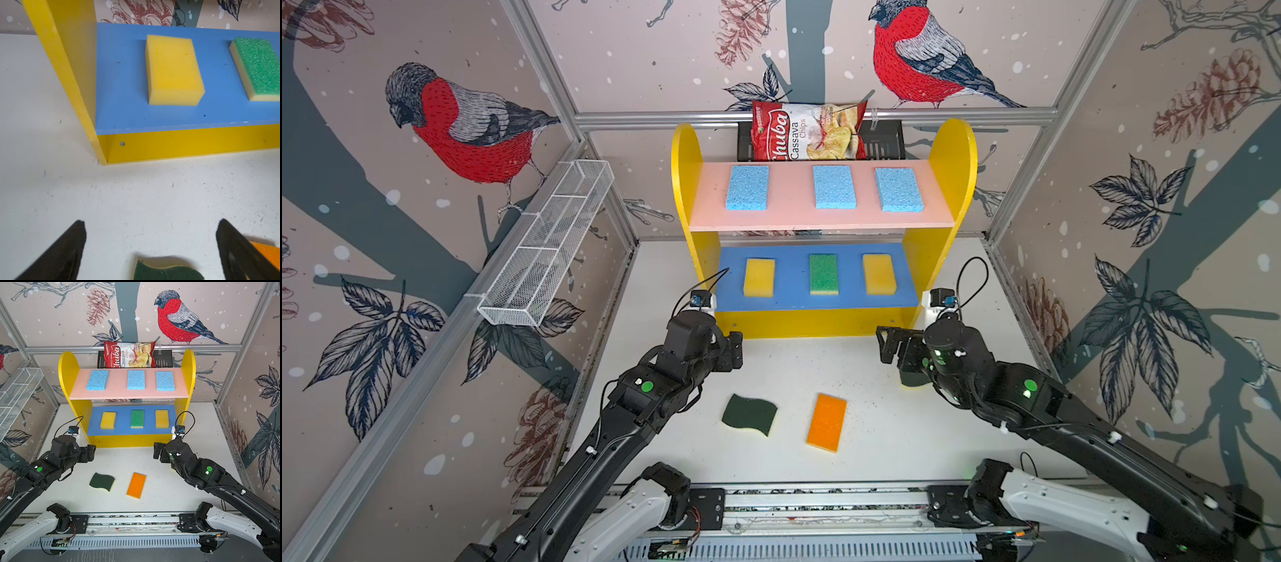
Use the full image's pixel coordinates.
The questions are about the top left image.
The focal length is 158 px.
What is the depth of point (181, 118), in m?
0.217
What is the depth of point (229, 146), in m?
0.362
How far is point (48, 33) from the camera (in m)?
0.089
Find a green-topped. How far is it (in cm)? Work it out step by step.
Pixel: (262, 68)
Edges: (250, 38), (275, 101)
Size in pixels = √((275 − 250)² + (101 − 38)²) = 68 px
Physical size ≈ 11.3 cm
Depth = focal length × physical size / size in pixels = 158 × 11.3 / 68 = 26.3 cm
